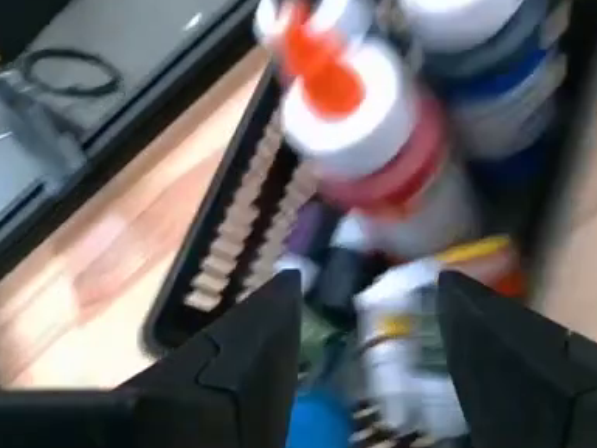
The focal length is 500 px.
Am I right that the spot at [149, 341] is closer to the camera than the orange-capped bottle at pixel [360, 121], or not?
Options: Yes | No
No
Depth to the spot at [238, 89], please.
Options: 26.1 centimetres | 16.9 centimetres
26.1 centimetres
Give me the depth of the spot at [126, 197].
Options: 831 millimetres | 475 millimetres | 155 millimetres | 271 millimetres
271 millimetres
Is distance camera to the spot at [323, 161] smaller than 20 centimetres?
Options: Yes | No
Yes
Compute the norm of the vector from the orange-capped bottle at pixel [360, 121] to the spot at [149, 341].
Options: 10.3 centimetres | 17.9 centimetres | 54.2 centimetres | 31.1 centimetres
10.3 centimetres
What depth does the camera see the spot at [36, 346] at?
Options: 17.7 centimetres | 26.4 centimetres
26.4 centimetres
